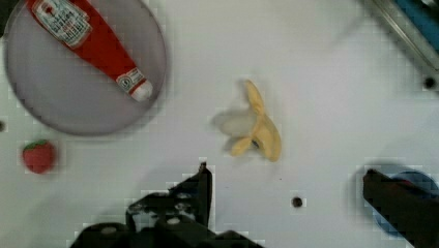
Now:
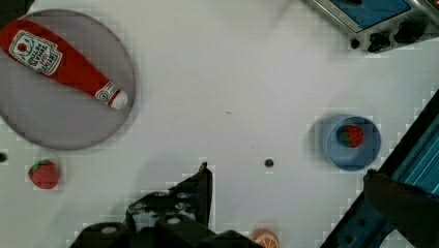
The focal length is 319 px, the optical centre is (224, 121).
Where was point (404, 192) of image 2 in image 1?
on the gripper
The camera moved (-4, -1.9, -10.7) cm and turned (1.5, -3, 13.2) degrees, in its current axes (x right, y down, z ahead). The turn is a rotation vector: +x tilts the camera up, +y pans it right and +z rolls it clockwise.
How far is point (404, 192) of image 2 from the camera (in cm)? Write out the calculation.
Same point in image 1: it moves with the camera, so can't triangulate
Estimated depth ~ 13.7 cm
